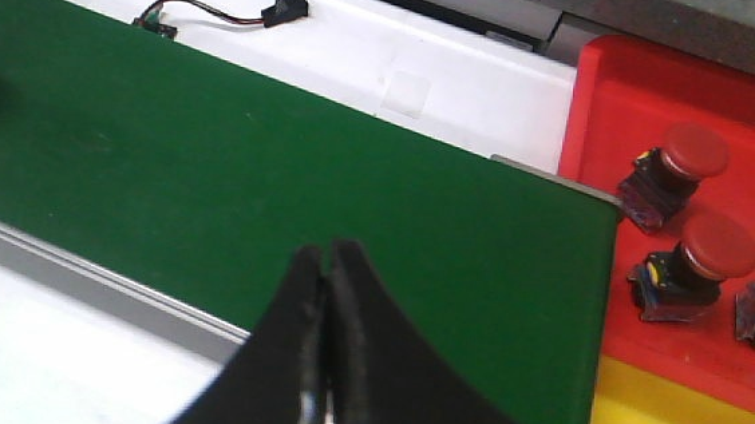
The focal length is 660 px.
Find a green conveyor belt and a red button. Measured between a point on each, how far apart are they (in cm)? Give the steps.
Green conveyor belt: at (161, 161), depth ≈ 36.6 cm
Red button: at (720, 248), depth ≈ 35.2 cm
Difference in the image plane ≈ 30.3 cm
Depth difference = 36.6 − 35.2 = 1.4 cm
Distance = √(difference in the image plane² + depth difference²) = √(30.3² + 1.4²) = 30.3 cm
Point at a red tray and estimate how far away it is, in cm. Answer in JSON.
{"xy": [637, 87], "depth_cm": 51.4}
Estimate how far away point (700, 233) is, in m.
0.357
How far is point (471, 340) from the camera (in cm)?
32.2
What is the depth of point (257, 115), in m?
0.390
